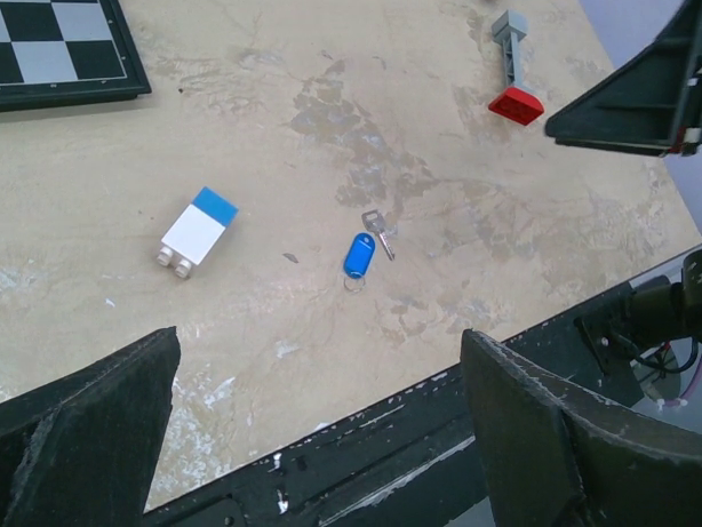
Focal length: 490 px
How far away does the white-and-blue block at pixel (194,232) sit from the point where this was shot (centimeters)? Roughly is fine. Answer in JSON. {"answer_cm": 36}
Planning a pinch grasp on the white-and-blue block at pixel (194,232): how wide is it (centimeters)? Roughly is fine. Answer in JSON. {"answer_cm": 3}
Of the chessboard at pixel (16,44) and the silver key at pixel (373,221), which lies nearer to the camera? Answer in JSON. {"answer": "chessboard"}
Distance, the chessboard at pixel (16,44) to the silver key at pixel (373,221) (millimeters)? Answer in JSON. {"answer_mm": 321}
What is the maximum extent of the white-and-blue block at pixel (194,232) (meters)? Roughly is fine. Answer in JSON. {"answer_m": 0.06}
